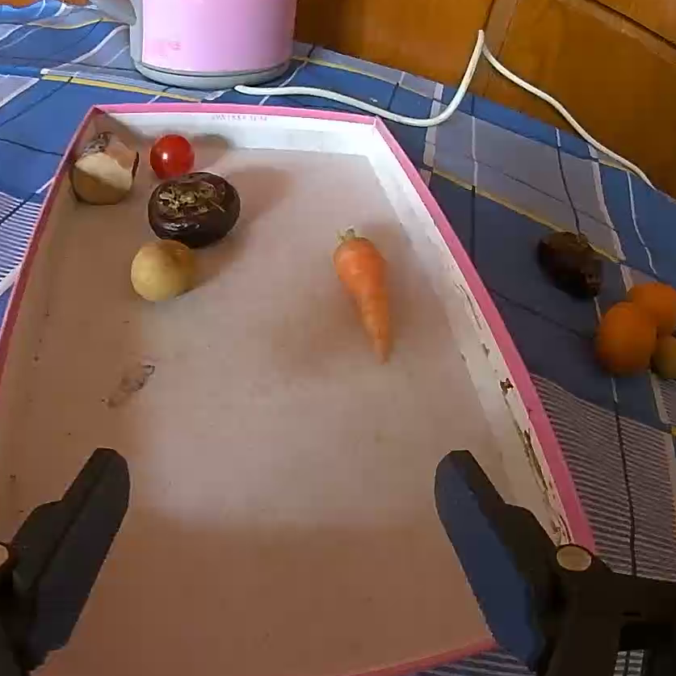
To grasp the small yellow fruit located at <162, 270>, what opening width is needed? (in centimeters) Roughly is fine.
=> Roughly 3 centimeters.
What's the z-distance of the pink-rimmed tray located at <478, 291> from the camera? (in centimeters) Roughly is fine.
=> It's roughly 20 centimeters from the lens.
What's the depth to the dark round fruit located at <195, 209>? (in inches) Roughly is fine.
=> I'd estimate 9 inches.
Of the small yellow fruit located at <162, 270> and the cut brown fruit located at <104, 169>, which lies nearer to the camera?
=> The small yellow fruit is closer.
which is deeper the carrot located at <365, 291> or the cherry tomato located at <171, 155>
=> The cherry tomato is further.
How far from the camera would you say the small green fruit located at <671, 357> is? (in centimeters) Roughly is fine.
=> It's about 22 centimeters away.
